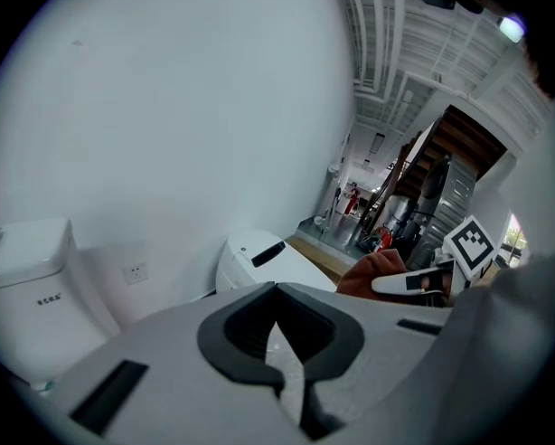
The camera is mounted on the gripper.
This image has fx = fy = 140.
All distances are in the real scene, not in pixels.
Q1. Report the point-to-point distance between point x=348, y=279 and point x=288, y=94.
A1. About 32.1 inches.

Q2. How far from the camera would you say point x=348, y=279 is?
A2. About 8.1 inches.

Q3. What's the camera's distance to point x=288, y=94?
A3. About 21.1 inches.

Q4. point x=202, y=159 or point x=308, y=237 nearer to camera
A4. Point x=202, y=159.

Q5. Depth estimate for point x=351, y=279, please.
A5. About 8.0 inches.

